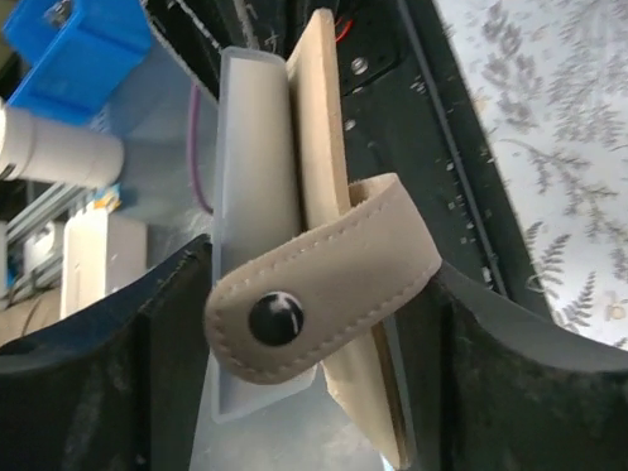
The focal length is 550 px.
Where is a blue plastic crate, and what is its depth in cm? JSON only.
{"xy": [84, 53], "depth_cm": 70.1}
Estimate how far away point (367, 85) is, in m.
0.495
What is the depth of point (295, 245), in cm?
9.8
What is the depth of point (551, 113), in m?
0.387
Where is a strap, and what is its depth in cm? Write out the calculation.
Position in the image: (344, 274)
Endpoints: (219, 359), (419, 215)
Span in pixels = sqrt((419 - 219)^2 + (359 - 215)^2) = 246 px
Actual span: about 4.7 cm
Depth = focal length * actual span / span in pixels = 550 * 4.7 / 246 = 10.5 cm
